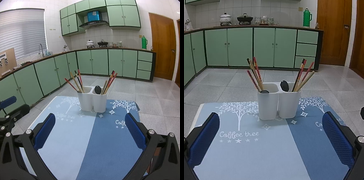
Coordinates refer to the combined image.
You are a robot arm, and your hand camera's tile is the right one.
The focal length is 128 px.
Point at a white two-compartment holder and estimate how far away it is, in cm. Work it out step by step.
Pixel: (279, 104)
Endpoints: (258, 101), (298, 99)
Size in pixels = √((298 − 258)² + (101 − 99)²) = 40 px
Actual size ≈ 14.2 cm
Depth = focal length × actual size / size in pixels = 128 × 14.2 / 40 = 45.4 cm
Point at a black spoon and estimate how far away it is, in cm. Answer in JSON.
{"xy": [284, 86], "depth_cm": 47.1}
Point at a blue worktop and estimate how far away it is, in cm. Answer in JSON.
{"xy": [262, 164], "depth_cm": 29.0}
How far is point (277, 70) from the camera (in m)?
2.303
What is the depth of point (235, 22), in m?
2.481
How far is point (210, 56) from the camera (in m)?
2.238
